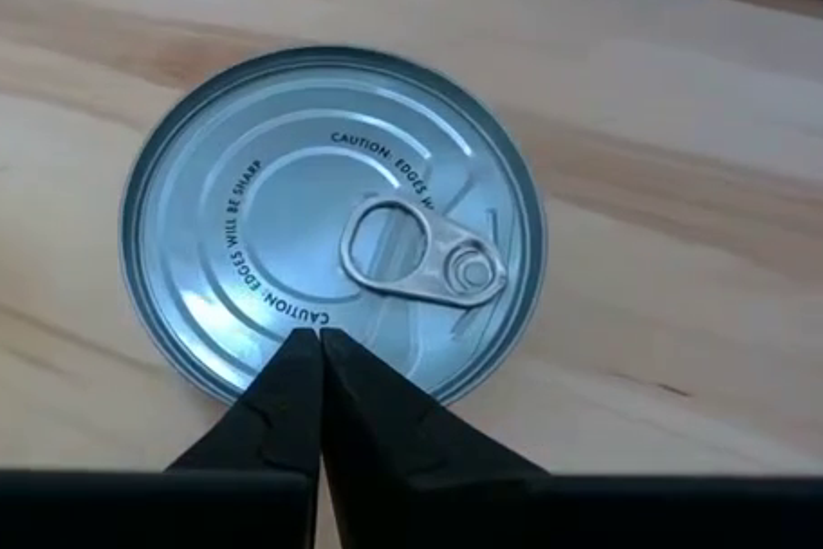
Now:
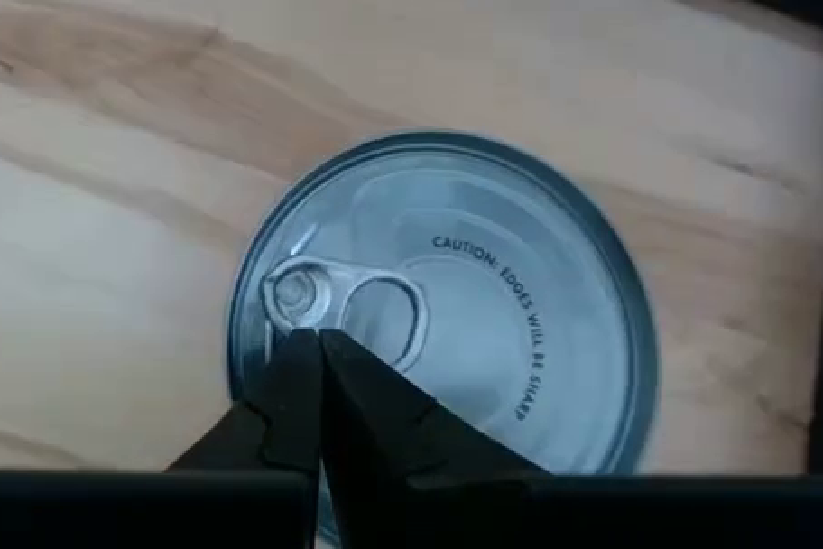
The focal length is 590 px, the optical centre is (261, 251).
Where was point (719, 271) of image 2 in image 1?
out of view
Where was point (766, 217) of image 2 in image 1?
out of view
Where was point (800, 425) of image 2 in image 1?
out of view
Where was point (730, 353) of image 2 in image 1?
out of view
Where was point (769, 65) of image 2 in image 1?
out of view
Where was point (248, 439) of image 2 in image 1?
on the gripper
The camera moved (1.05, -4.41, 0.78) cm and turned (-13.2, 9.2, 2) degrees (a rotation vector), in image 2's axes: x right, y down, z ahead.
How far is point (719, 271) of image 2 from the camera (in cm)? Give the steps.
Same point in image 1: out of view, so can't triangulate
Depth by eye ≈ 15.8 cm
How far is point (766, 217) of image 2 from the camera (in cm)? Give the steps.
Same point in image 1: out of view, so can't triangulate
Depth by eye ≈ 16.3 cm
